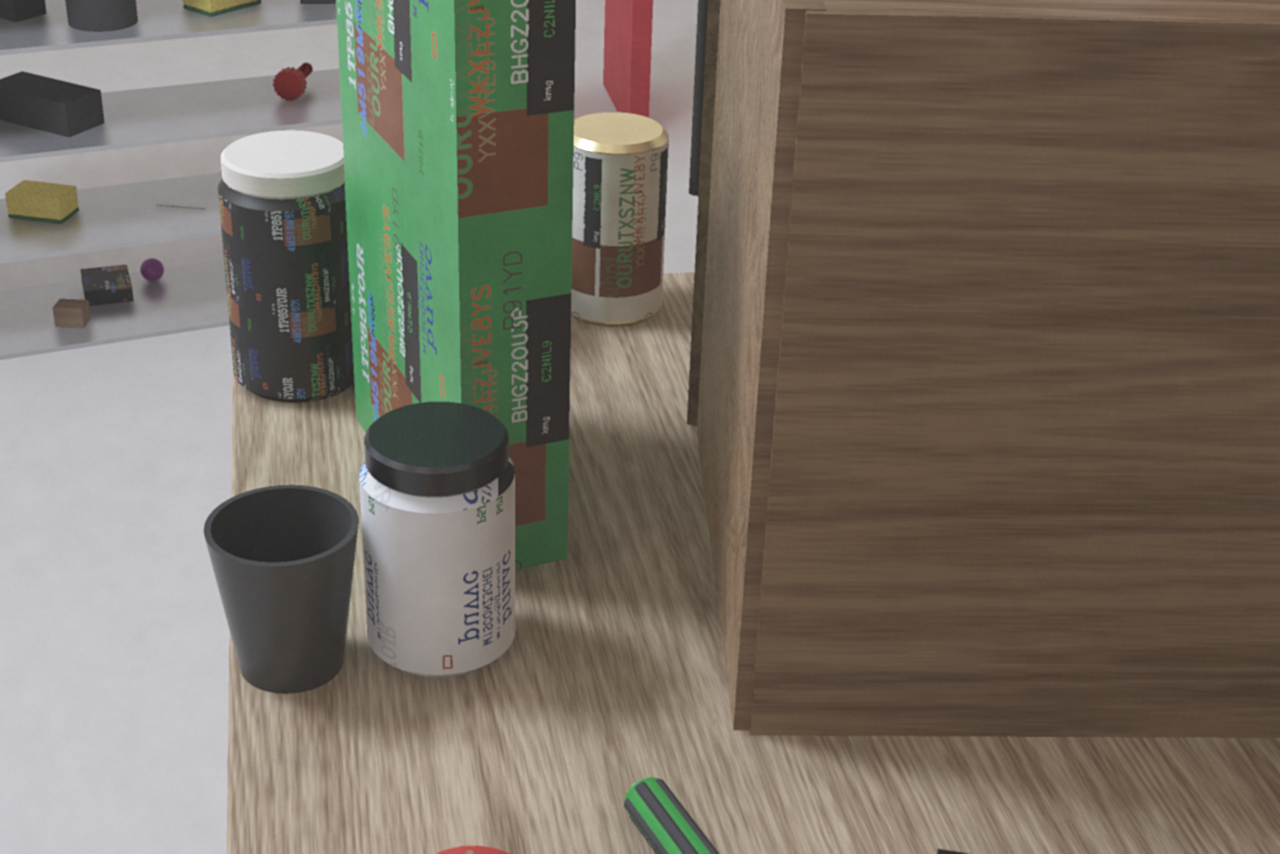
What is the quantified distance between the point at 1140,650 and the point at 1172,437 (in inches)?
4.17

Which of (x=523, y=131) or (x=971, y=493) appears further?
(x=523, y=131)

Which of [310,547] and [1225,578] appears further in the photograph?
[310,547]

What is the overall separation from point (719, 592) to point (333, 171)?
32.4 centimetres

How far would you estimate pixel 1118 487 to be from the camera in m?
0.748

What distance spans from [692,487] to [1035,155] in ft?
1.181

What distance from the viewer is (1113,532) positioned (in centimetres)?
75.9

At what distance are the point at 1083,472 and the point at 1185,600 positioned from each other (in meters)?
0.082

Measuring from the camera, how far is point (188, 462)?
2.433 metres

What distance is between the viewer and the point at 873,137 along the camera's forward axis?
2.201 ft

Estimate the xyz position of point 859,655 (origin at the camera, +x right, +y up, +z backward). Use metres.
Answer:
(0.095, -0.098, -0.786)

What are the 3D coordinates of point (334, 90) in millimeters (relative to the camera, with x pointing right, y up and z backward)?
(-473, 521, -2826)

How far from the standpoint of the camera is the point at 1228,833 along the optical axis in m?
0.759

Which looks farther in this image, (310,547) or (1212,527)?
(310,547)

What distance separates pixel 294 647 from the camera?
2.638 ft

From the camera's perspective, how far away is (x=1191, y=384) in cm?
72.6

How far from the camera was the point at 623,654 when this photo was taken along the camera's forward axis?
85.4 cm
